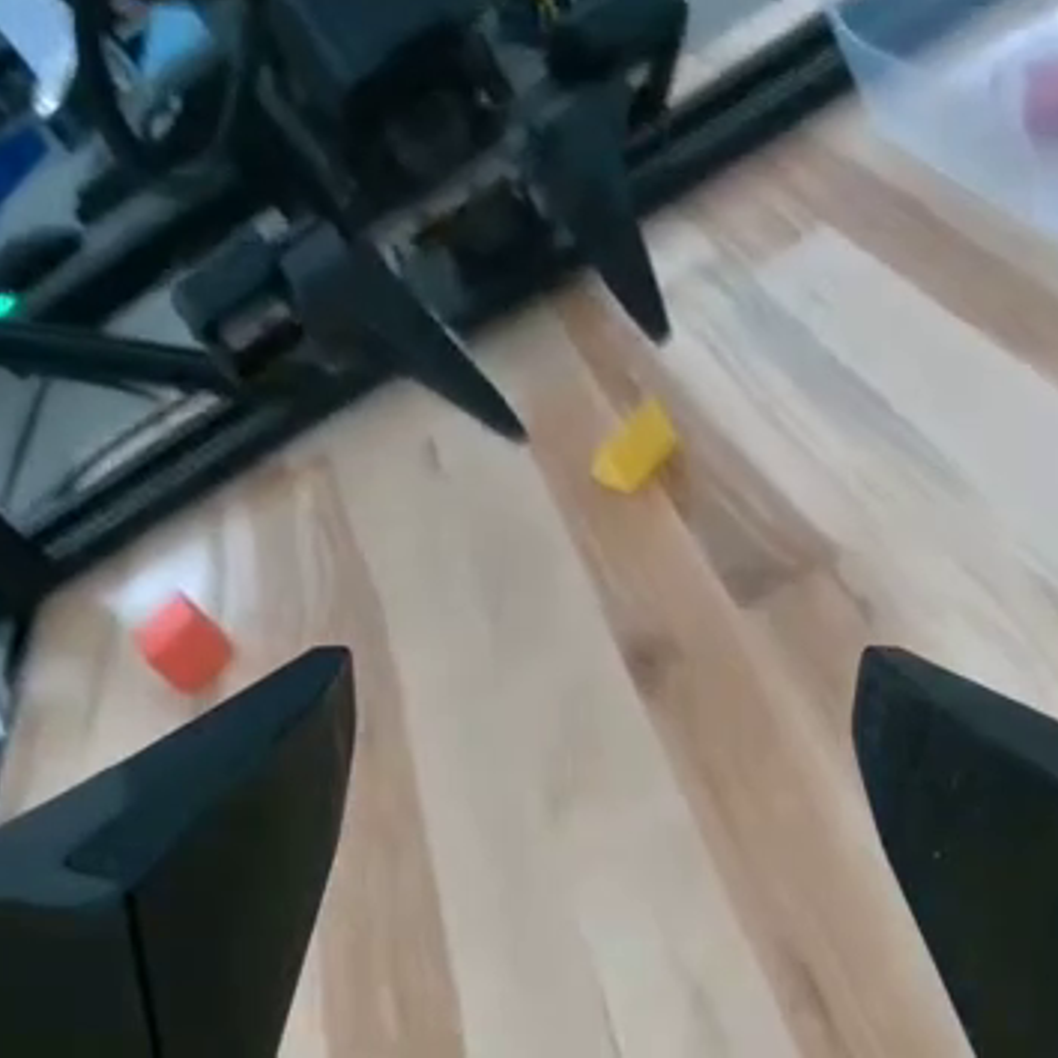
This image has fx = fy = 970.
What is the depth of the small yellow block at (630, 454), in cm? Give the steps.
True size ~ 3.6 cm
Endpoints: (603, 482), (666, 419)
Size in pixels = sqrt((666 - 603)**2 + (482 - 419)**2) = 89 px
Distance from the camera = focal length * true size / size in pixels = 970 * 3.6 / 89 = 39.2 cm
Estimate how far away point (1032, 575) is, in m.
0.29
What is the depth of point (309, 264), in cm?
28.1
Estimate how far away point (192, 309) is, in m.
0.28
